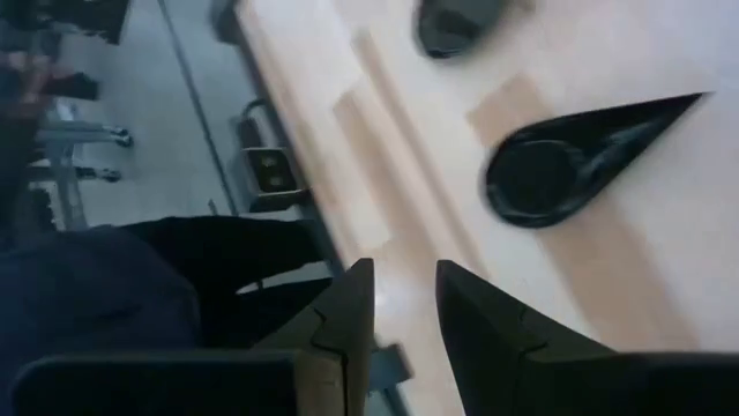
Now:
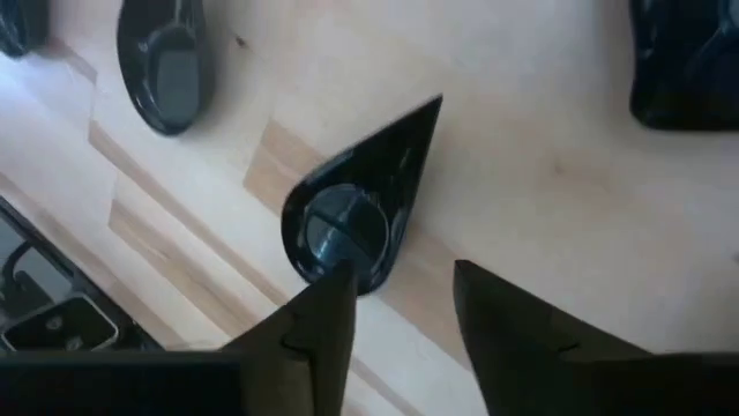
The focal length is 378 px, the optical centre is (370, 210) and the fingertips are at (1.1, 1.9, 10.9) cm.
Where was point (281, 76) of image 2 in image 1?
[547, 43]
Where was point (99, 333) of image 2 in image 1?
[290, 183]
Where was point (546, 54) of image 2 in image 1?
out of view
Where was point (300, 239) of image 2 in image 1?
[492, 174]
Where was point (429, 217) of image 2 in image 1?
[621, 190]
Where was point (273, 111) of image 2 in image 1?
[525, 67]
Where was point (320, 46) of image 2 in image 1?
[598, 30]
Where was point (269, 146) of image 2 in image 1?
[507, 92]
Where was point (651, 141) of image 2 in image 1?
out of view
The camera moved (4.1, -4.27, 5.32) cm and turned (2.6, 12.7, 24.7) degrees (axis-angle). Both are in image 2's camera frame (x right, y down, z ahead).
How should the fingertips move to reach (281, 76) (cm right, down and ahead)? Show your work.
In image 1: (547, 43)
Lens distortion: small
With the camera's turn undone = (547, 43) rotated by (-2.6, -12.7, -24.7) degrees = (379, 34)
Disparity in x = 379 - 281 = 98 px
Pixels from centre = 379 - 370 = 9 px
Depth = (focal length * move right - pixels from centre * move ahead) / disparity = (378 * 4.1 - 9 * 5.32) / 98 = (1549.8 - 47.88) / 98 = 1501.92 / 98 = 15.3 cm
Right of the camera = (x - centre x) * depth / focal length = (281 - 370) * 15.3 / 378 = -3.6 cm
Down from the camera = (y - centre y) * depth / focal length = (76 - 210) * 15.3 / 378 = -5.4 cm
From the fingertips = (right, down, depth) - fingertips = (-3.6, -5.4, 15.3) - (1.1, 1.9, 10.9) = (-4.7, -7.3, 4.4) cm
Would closing now pinch that exact spot? no
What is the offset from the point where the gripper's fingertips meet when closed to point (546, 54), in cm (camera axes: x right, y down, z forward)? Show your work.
In image 1: out of view, so can't triangulate
Depth: about 10.8 cm
Right of the camera = (x - centre x) * depth / focal length = (546 - 370) * 10.8 / 378 = 5.0 cm
Down from the camera = (y - centre y) * depth / focal length = (54 - 210) * 10.8 / 378 = -4.5 cm
From the fingertips = (right, down, depth) - fingertips = (5.0, -4.5, 10.8) - (1.1, 1.9, 10.9) = (3.9, -6.4, -0.1) cm
Would closing now pinch that exact spot? no
